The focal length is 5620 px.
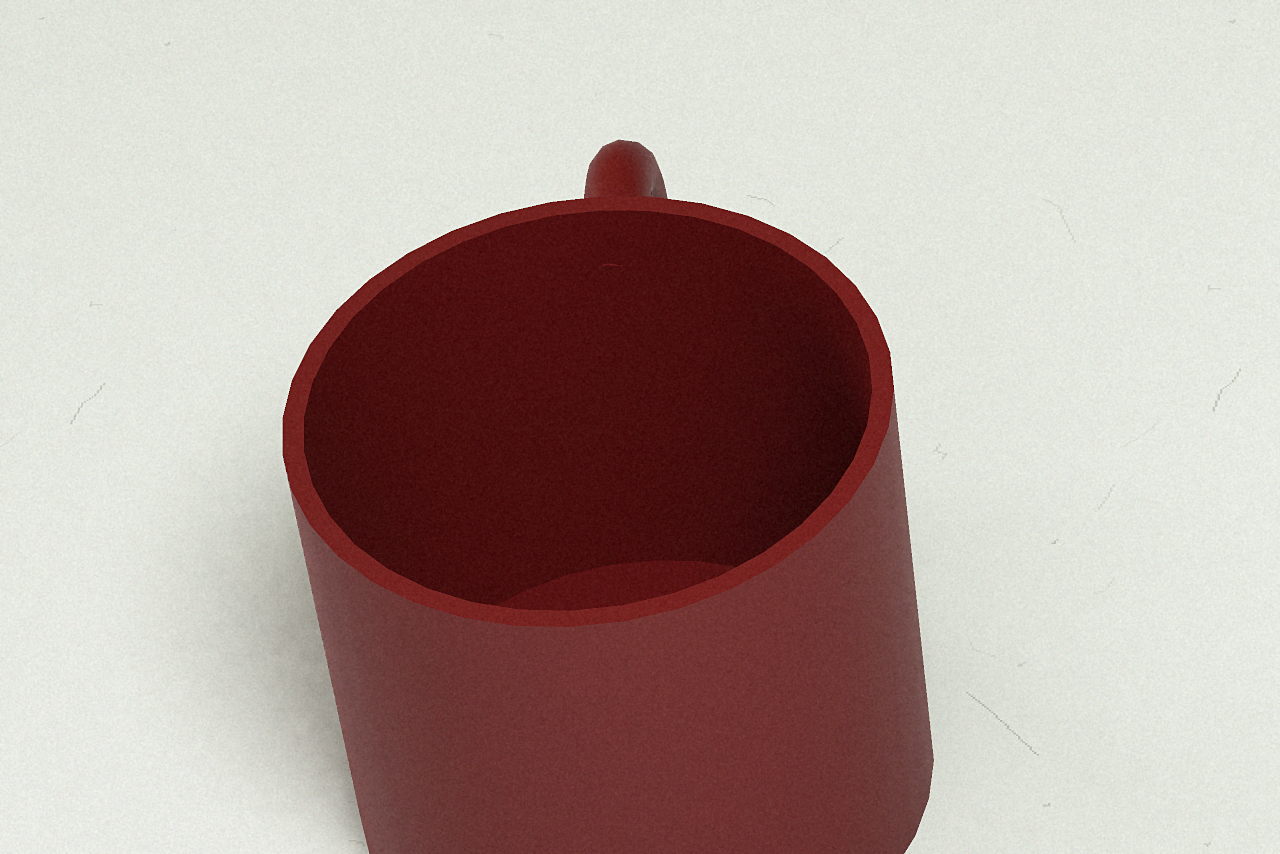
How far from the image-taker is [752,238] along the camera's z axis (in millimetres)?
796

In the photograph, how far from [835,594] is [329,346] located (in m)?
0.082

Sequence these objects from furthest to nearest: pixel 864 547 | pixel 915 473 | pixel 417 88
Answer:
pixel 417 88
pixel 915 473
pixel 864 547

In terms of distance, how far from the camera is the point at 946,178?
35.95 inches

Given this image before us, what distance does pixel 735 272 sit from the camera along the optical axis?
0.803 meters

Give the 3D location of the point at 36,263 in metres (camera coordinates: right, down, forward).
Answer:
(-0.099, -0.027, 0.922)

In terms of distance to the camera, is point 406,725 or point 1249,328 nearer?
point 406,725

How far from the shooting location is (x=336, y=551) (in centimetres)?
75.9

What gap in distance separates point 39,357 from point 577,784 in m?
0.176

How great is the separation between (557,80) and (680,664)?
0.691 feet

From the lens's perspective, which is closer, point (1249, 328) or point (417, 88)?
point (1249, 328)

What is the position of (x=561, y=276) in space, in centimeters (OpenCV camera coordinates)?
(-1.1, -2.2, 81.1)

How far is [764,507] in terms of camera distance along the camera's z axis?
837 millimetres

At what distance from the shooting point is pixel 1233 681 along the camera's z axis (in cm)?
82.7

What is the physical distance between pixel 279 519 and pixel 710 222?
0.109m

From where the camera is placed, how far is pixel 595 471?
839mm

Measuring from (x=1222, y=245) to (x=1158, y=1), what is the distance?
61 millimetres

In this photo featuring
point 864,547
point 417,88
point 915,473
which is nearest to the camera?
point 864,547

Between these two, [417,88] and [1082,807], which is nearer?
[1082,807]

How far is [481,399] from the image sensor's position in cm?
82.2

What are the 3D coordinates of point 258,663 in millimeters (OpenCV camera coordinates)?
(-58, 36, 852)

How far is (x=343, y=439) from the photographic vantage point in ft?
2.621

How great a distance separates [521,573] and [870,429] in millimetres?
99
